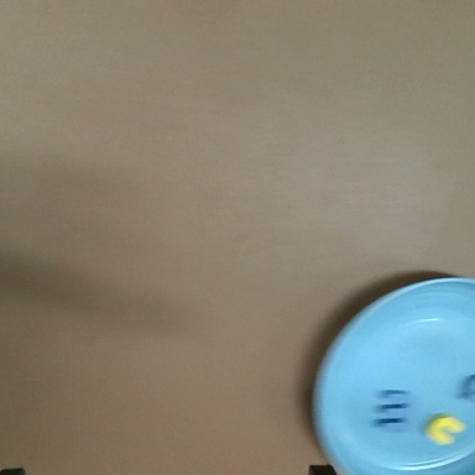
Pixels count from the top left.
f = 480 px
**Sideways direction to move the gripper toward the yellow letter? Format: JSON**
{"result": "right"}

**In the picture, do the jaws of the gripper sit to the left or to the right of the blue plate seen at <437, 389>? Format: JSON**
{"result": "left"}

